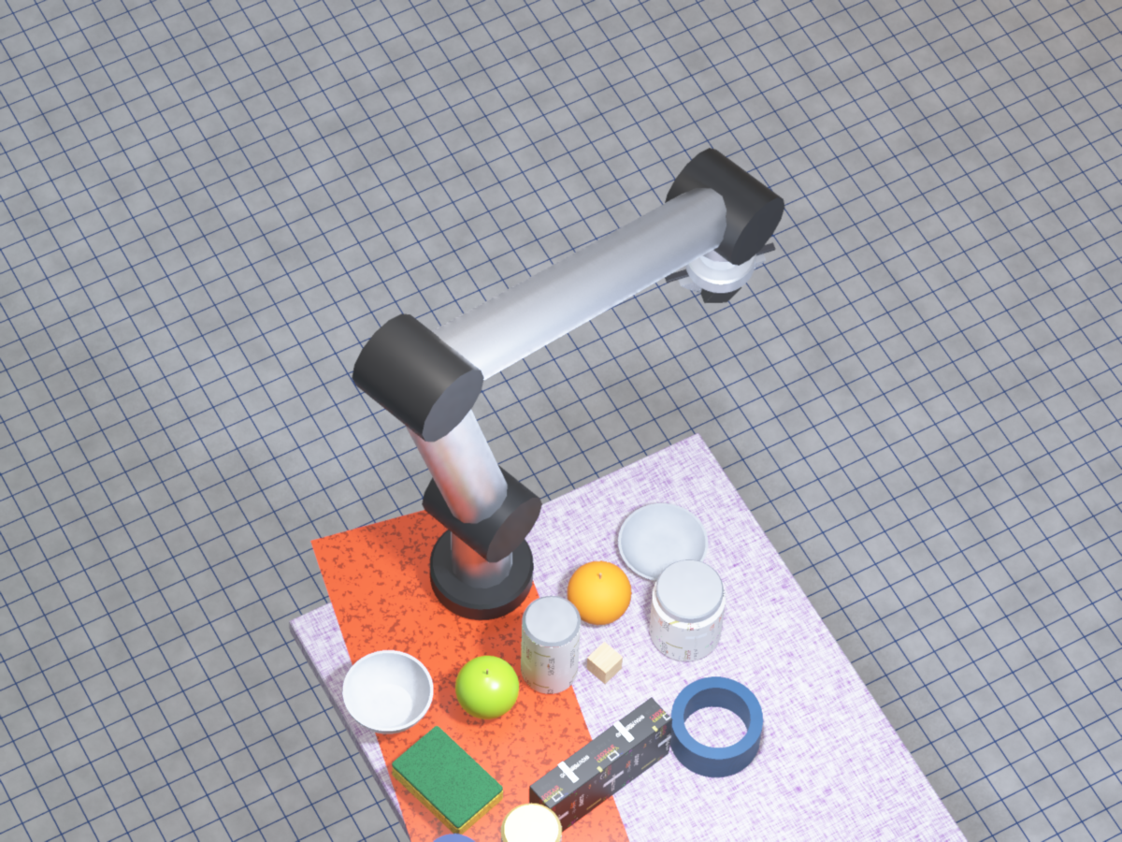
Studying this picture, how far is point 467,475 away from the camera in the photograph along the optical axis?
3911 mm

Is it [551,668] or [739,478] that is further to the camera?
[739,478]

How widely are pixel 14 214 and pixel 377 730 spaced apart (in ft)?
5.59

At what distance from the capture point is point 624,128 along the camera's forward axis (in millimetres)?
5631

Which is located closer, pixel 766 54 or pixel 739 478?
pixel 739 478

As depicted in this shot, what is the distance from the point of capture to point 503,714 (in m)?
4.11

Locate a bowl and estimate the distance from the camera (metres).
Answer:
[388,691], 4.148 metres

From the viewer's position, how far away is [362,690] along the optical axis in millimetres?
4141

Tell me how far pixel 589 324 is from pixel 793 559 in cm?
49.9

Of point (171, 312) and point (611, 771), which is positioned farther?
point (171, 312)

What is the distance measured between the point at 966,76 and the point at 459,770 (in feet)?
6.64

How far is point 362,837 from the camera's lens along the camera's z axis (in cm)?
498.5

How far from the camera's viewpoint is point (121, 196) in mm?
5542

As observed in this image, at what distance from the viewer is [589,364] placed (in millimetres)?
5400

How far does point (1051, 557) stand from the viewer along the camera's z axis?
5244mm

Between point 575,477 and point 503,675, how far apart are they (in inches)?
48.09

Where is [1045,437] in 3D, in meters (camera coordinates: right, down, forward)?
(0.717, 0.024, 5.351)

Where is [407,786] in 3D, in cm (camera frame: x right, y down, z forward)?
(-17.3, 41.2, 407.8)

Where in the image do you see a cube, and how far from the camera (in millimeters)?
(604, 662), 4146 millimeters
